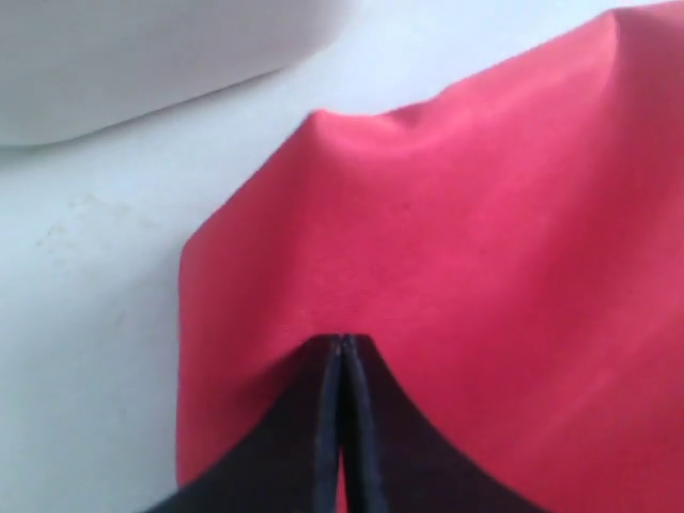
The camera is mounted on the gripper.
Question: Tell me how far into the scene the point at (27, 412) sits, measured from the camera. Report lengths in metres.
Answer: 0.149 metres

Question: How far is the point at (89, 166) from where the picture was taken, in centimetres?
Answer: 16.3 centimetres

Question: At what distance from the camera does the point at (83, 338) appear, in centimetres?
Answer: 15.4 centimetres

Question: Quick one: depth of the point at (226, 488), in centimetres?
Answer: 6.2 centimetres

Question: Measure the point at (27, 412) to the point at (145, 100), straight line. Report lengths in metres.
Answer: 0.094 metres

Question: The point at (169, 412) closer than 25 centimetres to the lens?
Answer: yes

